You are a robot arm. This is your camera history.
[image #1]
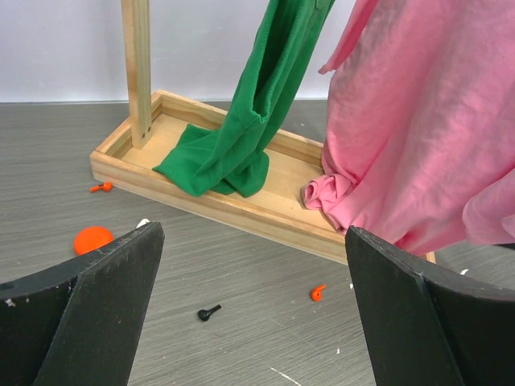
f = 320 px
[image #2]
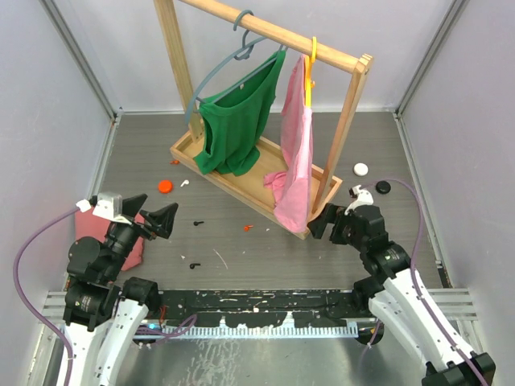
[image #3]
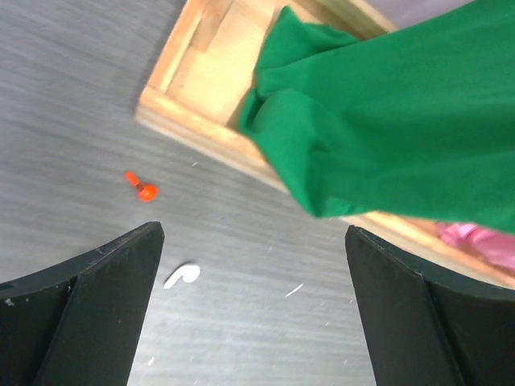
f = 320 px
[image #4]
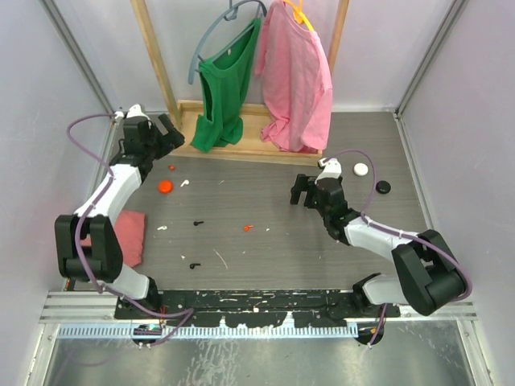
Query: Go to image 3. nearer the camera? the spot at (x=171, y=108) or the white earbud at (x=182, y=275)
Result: spot at (x=171, y=108)
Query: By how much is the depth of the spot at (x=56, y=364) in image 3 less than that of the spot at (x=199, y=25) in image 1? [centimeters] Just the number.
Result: 57
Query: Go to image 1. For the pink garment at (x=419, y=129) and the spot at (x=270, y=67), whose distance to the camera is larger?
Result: pink garment at (x=419, y=129)
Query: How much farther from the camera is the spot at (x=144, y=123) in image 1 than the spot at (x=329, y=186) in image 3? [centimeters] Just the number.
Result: 29
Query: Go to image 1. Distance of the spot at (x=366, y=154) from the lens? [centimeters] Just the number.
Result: 54
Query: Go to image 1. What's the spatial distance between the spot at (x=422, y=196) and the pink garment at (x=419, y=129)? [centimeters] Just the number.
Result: 9
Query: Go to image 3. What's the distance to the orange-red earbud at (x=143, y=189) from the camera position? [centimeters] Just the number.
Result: 28
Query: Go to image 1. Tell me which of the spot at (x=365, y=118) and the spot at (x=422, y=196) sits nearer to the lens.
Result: spot at (x=422, y=196)
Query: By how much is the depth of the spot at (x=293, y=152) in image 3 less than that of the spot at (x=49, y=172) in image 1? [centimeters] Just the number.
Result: 21
